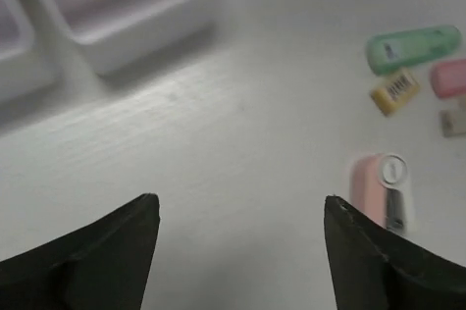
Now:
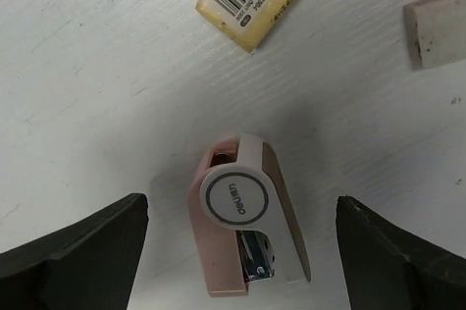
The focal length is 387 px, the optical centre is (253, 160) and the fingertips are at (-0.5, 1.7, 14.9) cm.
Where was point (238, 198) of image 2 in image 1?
[393, 169]
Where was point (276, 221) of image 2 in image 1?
[407, 184]
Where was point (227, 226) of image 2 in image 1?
[385, 184]
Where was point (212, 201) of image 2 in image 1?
[382, 169]
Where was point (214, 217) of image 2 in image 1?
[381, 178]
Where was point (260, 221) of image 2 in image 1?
[400, 183]
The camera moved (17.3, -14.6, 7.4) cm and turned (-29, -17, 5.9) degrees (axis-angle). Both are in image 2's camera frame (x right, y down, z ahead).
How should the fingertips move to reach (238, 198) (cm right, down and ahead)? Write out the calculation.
In image 1: (393, 169)
Lens distortion: small
With the camera's turn undone = (393, 169) rotated by (29, 17, -5.9) degrees = (571, -93)
Disparity in x = 571 - 238 = 333 px
Pixels from centre = 571 - 253 = 318 px
Depth = (focal length * move right - pixels from centre * move ahead) / disparity = (387 * 17.3 - 318 * 7.4) / 333 = (6695.1 - 2353.2) / 333 = 4341.9 / 333 = 13.0 cm
Right of the camera = (x - centre x) * depth / focal length = (238 - 253) * 13.0 / 387 = -0.5 cm
Down from the camera = (y - centre y) * depth / focal length = (198 - 160) * 13.0 / 387 = 1.3 cm
Offset = (right, down, depth) - fingertips = (-0.5, 1.3, 13.0) - (-0.5, 1.7, 14.9) = (0.0, -0.4, -1.9) cm
Between the fingers? maybe
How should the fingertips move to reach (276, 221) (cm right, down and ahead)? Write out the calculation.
In image 1: (407, 184)
Lens distortion: small
With the camera's turn undone = (407, 184) rotated by (29, 17, -5.9) degrees = (589, -74)
Disparity in x = 589 - 276 = 313 px
Pixels from centre = 589 - 253 = 336 px
Depth = (focal length * move right - pixels from centre * move ahead) / disparity = (387 * 17.3 - 336 * 7.4) / 313 = (6695.1 - 2486.4) / 313 = 4208.7 / 313 = 13.4 cm
Right of the camera = (x - centre x) * depth / focal length = (276 - 253) * 13.4 / 387 = 0.8 cm
Down from the camera = (y - centre y) * depth / focal length = (221 - 160) * 13.4 / 387 = 2.1 cm
Offset = (right, down, depth) - fingertips = (0.8, 2.1, 13.4) - (-0.5, 1.7, 14.9) = (1.3, 0.4, -1.5) cm
Between the fingers? yes
